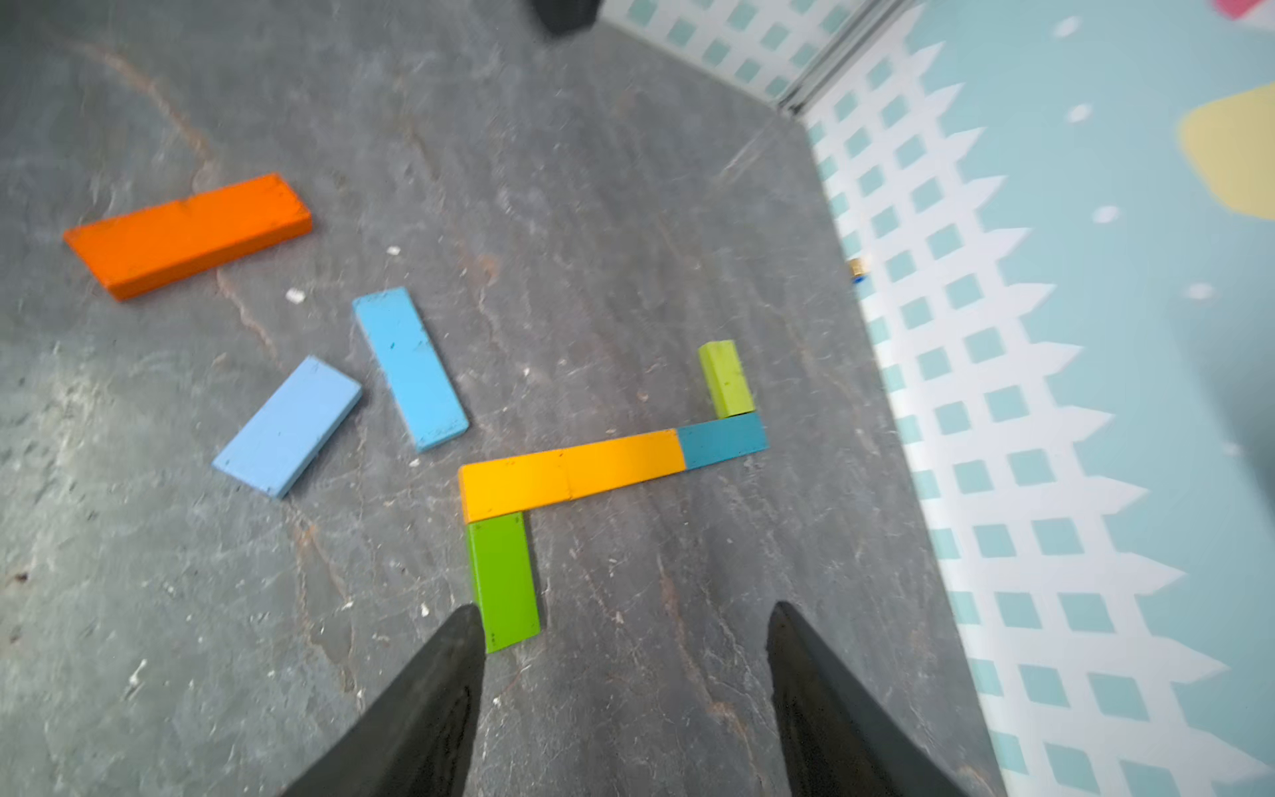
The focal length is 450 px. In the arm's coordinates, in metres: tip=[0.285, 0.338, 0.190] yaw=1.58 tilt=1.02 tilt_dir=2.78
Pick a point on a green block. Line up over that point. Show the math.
Green block: at (502, 580)
Going straight down, the gripper lands at: (456, 624)
Error right in the picture ≈ 0.017 m
Error up in the picture ≈ 0.020 m
Picture right, in the arm's axes = (cos(yaw), sin(yaw)) = (cos(1.58), sin(1.58)) = (-0.009, 1.000)
Picture up, in the arm's axes = (-sin(yaw), cos(yaw)) = (-1.000, -0.009)
Move = error right * picture right + error up * picture up = 0.017 * (-0.009, 1.000) + 0.020 * (-1.000, -0.009) = (-0.020, 0.017) m
Target = tip + move = (0.285, 0.338) + (-0.020, 0.017) = (0.265, 0.355) m
Distance to move = sqrt((-0.020)^2 + 0.017^2) = 0.026 m
Already lined up (within 0.02 m)? 0.026 >= 0.02, so no
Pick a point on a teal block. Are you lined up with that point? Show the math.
Teal block: at (721, 439)
Going straight down, the gripper lands at: (456, 624)
Error right in the picture ≈ 0.175 m
Error up in the picture ≈ 0.121 m
Picture right, in the arm's axes = (cos(yaw), sin(yaw)) = (cos(1.58), sin(1.58)) = (-0.009, 1.000)
Picture up, in the arm's axes = (-sin(yaw), cos(yaw)) = (-1.000, -0.009)
Move = error right * picture right + error up * picture up = 0.175 * (-0.009, 1.000) + 0.121 * (-1.000, -0.009) = (-0.123, 0.174) m
Target = tip + move = (0.285, 0.338) + (-0.123, 0.174) = (0.162, 0.512) m
Distance to move = sqrt((-0.123)^2 + 0.174^2) = 0.213 m
Lined up (within 0.02 m)? 0.213 >= 0.02, so no
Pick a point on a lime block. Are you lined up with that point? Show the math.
Lime block: at (726, 379)
Going straight down, the gripper lands at: (456, 624)
Error right in the picture ≈ 0.184 m
Error up in the picture ≈ 0.171 m
Picture right, in the arm's axes = (cos(yaw), sin(yaw)) = (cos(1.58), sin(1.58)) = (-0.009, 1.000)
Picture up, in the arm's axes = (-sin(yaw), cos(yaw)) = (-1.000, -0.009)
Move = error right * picture right + error up * picture up = 0.184 * (-0.009, 1.000) + 0.171 * (-1.000, -0.009) = (-0.173, 0.182) m
Target = tip + move = (0.285, 0.338) + (-0.173, 0.182) = (0.112, 0.520) m
Distance to move = sqrt((-0.173)^2 + 0.182^2) = 0.251 m
Lined up (within 0.02 m)? 0.251 >= 0.02, so no
